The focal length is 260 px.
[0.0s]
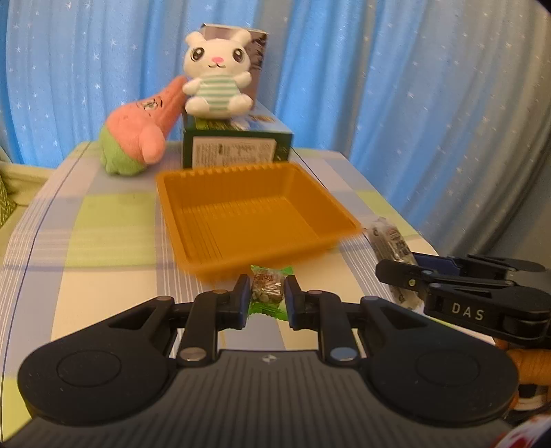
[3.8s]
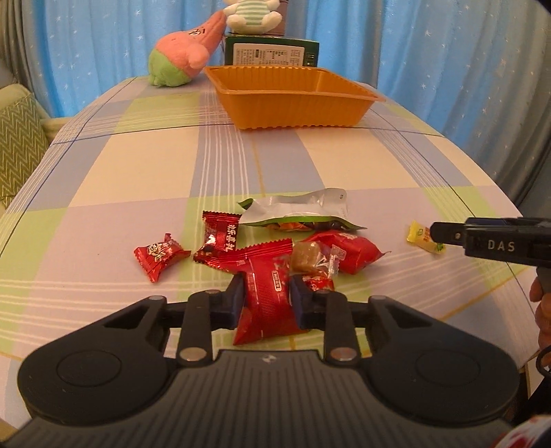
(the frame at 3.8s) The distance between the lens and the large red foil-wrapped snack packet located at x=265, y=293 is 144mm.
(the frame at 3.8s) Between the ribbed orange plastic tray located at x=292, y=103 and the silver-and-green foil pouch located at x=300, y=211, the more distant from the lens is the ribbed orange plastic tray.
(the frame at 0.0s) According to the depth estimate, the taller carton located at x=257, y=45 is 457mm from the camera.
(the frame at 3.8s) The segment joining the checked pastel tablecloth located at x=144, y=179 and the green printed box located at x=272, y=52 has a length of 395mm.
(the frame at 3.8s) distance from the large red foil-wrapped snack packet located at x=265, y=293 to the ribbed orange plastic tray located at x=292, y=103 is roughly 286mm
